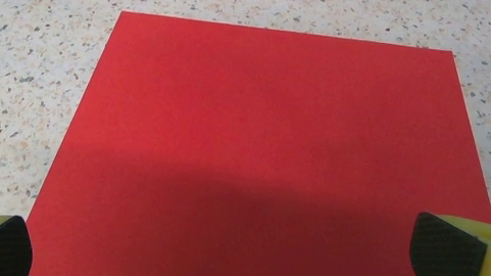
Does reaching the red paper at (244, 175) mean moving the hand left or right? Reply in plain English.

To grasp the red paper at (244, 175), the jaws have to slide right.

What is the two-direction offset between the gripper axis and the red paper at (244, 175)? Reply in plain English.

Aligning the claw with the red paper at (244, 175) in the tool frame takes 0.5 inches right and 1.7 inches down.

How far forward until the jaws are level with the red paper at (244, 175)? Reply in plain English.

Measured along the approach axis, the fingertips are short of the red paper at (244, 175) by 3.1 inches.

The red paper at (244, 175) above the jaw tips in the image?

Yes.

